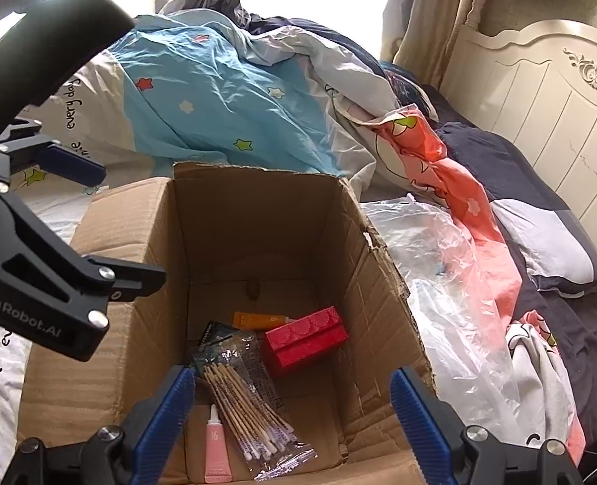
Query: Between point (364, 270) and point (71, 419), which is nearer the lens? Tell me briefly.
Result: Should be point (71, 419).
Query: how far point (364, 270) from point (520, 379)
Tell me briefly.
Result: It comes to 193 millimeters.
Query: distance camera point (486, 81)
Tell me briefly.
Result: About 975 millimeters from the camera.
